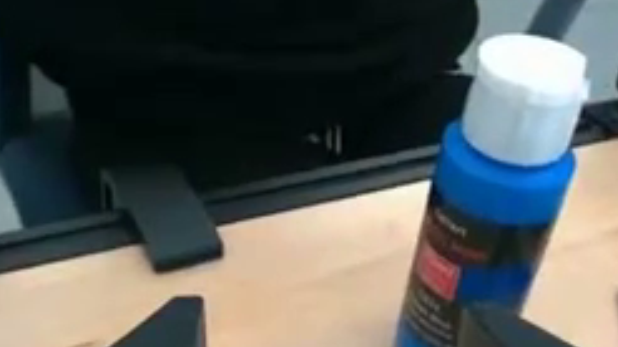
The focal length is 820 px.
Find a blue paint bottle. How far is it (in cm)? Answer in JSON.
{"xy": [503, 174], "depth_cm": 19.6}
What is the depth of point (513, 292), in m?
0.218
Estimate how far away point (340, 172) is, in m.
0.323
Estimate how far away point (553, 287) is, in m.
0.280
